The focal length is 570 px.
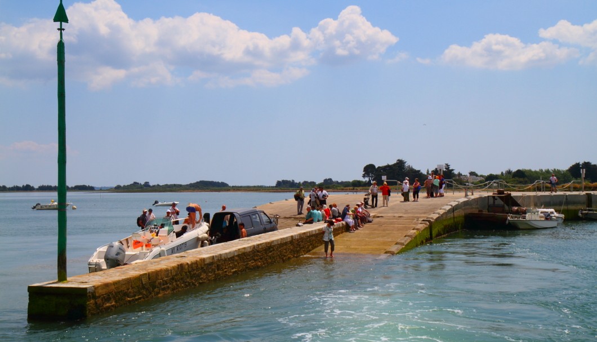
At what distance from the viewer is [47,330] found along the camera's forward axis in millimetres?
10086

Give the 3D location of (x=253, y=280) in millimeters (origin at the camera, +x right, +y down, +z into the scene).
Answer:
(-1237, 2996, 15469)

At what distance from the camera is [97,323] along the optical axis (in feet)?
33.6

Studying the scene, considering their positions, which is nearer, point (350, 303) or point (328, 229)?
point (350, 303)

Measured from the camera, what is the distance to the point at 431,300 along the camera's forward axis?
13.3 meters

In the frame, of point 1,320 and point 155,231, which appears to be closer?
point 1,320

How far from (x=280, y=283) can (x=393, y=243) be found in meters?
7.61

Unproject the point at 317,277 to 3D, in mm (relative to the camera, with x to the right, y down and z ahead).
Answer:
(549, 3009, 16031)

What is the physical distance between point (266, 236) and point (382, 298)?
6675 millimetres

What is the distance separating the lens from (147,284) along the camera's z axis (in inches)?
469

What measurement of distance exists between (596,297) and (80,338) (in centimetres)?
1181

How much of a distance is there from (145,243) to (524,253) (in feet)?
50.8

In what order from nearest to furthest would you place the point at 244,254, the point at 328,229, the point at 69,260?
the point at 244,254, the point at 328,229, the point at 69,260

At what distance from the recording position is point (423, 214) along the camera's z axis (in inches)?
1138

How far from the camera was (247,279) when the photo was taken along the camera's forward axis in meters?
15.7

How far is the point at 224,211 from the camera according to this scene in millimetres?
19922

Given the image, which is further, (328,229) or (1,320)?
(328,229)

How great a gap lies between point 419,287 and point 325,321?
4423 millimetres

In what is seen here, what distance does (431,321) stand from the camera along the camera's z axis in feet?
36.9

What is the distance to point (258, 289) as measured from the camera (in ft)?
47.1

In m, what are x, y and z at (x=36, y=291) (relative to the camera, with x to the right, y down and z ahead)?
(-4.86, 2.23, 10.51)

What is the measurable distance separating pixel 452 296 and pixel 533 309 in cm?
191

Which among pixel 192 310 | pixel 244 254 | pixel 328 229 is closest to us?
pixel 192 310
